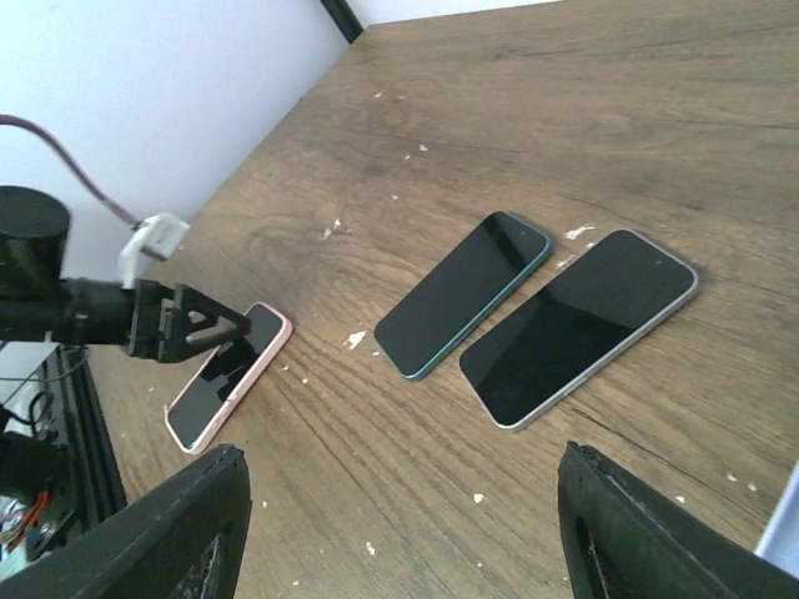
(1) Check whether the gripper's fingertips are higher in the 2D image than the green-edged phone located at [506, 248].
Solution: No.
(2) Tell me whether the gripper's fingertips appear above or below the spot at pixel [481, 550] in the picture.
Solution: Above.
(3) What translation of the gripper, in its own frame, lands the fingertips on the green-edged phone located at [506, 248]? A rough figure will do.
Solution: Right 0.08 meters; down 0.05 meters; forward 0.28 meters.
